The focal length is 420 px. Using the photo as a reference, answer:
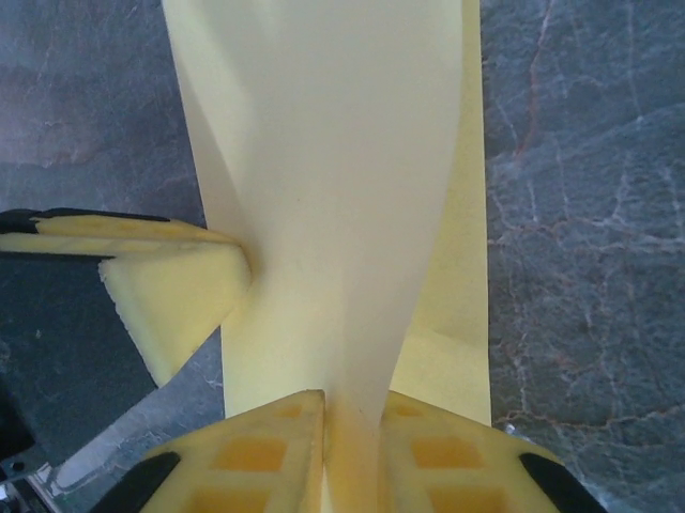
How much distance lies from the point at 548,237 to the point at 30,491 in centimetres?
51.9

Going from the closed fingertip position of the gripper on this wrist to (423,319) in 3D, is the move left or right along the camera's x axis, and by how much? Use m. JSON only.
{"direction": "right", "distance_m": 0.018}

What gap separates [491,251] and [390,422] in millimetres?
42

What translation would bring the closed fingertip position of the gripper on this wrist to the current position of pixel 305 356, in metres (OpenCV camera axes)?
(-0.013, -0.003, 0.035)

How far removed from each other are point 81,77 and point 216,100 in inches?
4.17

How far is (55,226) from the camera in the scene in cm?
12.1

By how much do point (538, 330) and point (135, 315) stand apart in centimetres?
9.1

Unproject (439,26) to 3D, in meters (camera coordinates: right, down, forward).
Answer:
(0.020, -0.048, 0.088)

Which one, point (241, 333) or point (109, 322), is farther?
point (241, 333)

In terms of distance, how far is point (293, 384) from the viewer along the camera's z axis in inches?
5.27

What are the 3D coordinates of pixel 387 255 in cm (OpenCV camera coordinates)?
(1.0, 0.1, 10.5)

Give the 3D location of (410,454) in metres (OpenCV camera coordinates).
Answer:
(0.010, 0.031, 0.064)

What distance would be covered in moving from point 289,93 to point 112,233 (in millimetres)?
65

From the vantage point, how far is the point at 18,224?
4.67 inches

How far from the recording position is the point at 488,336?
93mm

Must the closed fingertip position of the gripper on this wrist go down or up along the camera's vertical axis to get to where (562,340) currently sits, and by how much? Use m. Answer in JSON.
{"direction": "up", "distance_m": 0.017}

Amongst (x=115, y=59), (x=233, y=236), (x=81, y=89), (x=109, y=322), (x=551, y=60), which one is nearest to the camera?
(x=551, y=60)

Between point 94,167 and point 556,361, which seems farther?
point 94,167

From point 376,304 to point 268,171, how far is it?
5.2cm

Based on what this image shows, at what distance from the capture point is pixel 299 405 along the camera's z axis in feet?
0.265

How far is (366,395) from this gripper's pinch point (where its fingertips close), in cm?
2.5

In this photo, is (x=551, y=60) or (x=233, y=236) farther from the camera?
(x=233, y=236)

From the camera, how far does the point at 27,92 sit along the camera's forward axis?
24.0cm

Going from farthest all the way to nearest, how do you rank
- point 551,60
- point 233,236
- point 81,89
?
point 81,89, point 233,236, point 551,60

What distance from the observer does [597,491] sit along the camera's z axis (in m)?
0.085

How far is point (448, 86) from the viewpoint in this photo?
0.089 metres

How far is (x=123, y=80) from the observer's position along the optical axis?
172 mm
